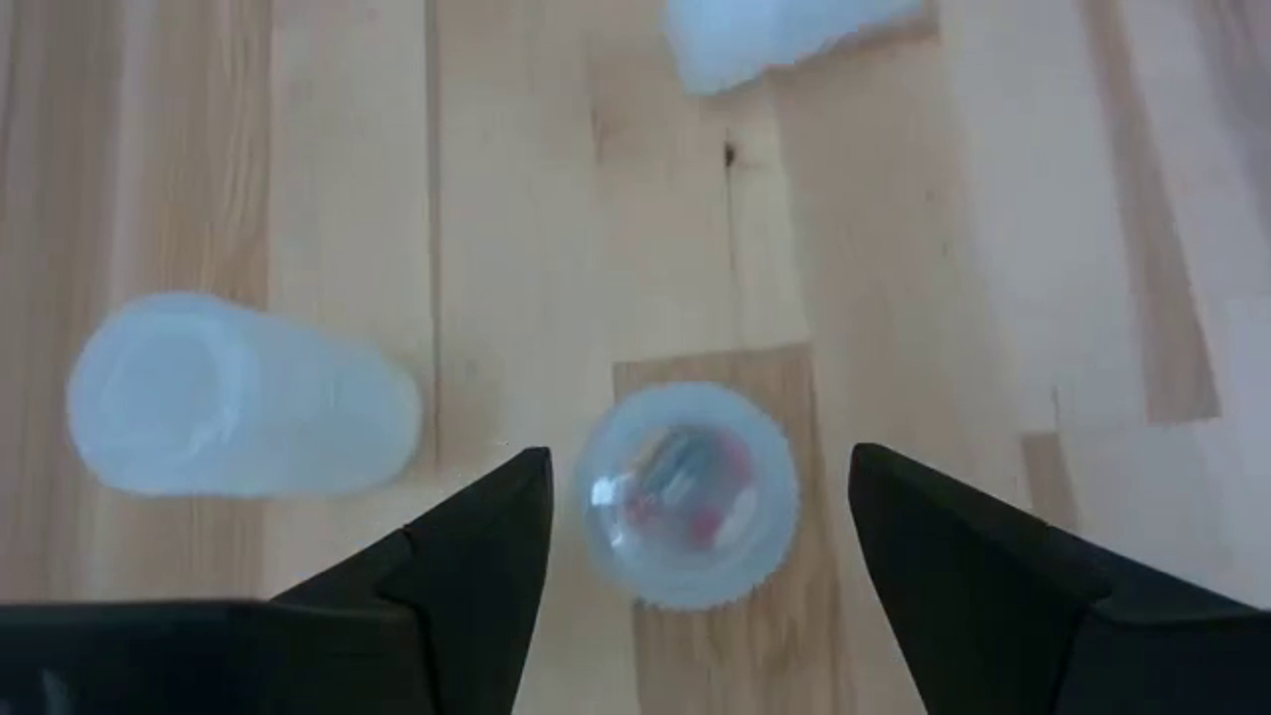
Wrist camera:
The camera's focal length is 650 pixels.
* **object width the white bottle seen at (231, 406) (cm):** 3.1
* **longest extent of the white bottle seen at (231, 406) (cm):** 6.5
* **the white bottle seen at (231, 406) depth from viewpoint (cm):** 9.6
